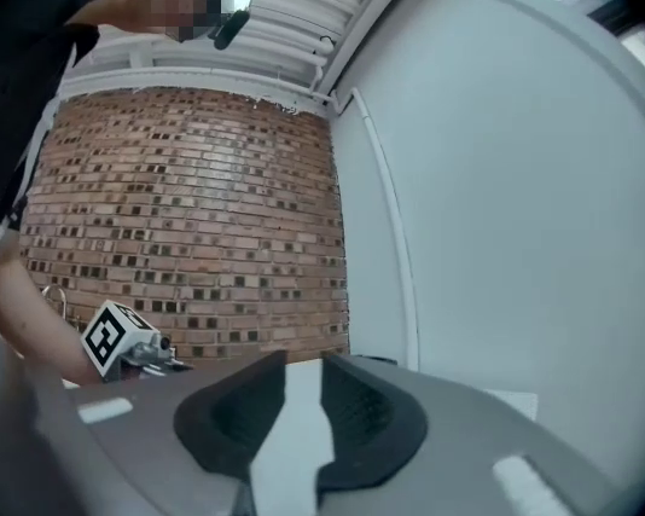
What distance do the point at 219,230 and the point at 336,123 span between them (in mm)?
1169

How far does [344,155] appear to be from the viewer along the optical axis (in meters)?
1.118

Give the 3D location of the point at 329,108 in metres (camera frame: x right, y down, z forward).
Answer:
(0.084, -1.290, 1.337)

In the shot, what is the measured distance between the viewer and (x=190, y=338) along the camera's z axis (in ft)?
1.953

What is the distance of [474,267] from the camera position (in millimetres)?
468

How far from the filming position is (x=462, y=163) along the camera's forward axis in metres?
0.495

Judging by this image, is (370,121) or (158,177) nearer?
(158,177)

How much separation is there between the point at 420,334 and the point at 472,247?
1.113 ft

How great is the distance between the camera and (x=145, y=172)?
626 millimetres

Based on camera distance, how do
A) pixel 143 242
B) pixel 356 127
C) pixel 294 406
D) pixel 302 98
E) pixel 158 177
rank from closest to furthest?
pixel 294 406
pixel 143 242
pixel 158 177
pixel 356 127
pixel 302 98

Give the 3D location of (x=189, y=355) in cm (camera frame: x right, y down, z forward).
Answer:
(-53.8, 40.2, 57.5)

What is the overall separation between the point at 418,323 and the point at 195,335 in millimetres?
874

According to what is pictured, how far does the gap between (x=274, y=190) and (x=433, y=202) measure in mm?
755

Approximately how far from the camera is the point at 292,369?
26.68 inches

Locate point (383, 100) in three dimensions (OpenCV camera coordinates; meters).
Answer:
(0.342, -0.834, 0.793)

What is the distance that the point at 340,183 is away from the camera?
115.3cm

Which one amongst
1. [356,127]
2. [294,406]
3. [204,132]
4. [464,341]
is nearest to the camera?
[294,406]

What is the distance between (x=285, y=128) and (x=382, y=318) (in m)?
1.305

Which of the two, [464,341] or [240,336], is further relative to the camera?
[240,336]

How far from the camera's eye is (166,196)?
663mm

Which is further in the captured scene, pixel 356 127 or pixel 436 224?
pixel 356 127

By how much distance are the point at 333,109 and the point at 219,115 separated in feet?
2.920

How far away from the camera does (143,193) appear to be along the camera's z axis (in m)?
0.608
